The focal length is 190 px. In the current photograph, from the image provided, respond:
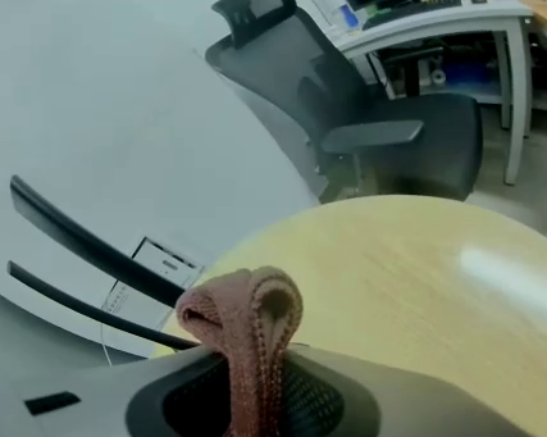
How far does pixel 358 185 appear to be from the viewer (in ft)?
1.805

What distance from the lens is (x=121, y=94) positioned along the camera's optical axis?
37.2 centimetres

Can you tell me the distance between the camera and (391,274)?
15.0 centimetres

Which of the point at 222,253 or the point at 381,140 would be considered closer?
the point at 381,140

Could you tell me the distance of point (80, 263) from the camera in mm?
364

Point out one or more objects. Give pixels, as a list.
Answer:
- cloth [250,351]

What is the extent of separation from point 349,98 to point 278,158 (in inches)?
15.27

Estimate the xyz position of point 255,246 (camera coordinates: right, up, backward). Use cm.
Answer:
(-2.6, -4.1, -27.9)

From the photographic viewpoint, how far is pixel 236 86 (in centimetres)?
55.4

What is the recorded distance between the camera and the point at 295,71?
605 millimetres

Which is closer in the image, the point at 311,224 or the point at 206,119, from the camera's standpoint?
the point at 311,224

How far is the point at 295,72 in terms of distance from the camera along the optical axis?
1.981 ft

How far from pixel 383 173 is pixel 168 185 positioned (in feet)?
1.905

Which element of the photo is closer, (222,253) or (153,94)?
(153,94)

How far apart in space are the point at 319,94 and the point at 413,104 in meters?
0.366

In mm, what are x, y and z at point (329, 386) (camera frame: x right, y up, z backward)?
(22, -61, -55)

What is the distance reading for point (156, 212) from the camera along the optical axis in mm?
481

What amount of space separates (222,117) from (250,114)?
0.099m
